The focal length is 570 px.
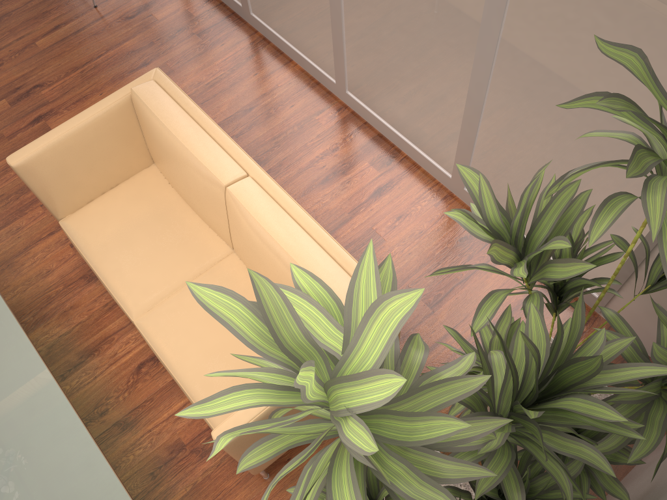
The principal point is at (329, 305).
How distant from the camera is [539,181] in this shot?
5.19ft

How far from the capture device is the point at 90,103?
12.8 ft

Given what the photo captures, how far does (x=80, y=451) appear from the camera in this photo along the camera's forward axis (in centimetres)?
229

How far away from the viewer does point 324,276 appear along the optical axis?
2.24 m

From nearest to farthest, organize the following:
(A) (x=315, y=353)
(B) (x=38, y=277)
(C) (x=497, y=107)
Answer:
(A) (x=315, y=353)
(C) (x=497, y=107)
(B) (x=38, y=277)

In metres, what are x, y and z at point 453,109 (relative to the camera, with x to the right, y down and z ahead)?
(0.62, -0.98, 2.87)

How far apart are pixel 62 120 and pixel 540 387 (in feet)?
11.9

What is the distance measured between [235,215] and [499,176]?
1.36 m

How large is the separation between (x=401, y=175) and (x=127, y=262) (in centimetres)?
166

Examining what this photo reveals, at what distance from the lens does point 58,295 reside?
326cm

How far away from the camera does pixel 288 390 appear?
1.12m

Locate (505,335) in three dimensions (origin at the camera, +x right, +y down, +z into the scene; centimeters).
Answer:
(66, 11, 215)

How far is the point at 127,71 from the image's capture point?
158 inches

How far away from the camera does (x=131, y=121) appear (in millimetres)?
2892

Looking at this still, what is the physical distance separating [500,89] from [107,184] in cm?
201

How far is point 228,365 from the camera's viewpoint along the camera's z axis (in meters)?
2.55

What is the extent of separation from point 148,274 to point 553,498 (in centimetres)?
201

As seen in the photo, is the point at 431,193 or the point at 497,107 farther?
the point at 431,193

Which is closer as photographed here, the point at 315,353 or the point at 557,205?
the point at 315,353

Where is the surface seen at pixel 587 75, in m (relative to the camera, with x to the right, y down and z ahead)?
(0.95, -0.85, 2.12)

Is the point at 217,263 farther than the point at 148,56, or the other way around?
the point at 148,56

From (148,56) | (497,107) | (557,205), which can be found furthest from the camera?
(148,56)

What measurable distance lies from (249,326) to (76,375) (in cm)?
238
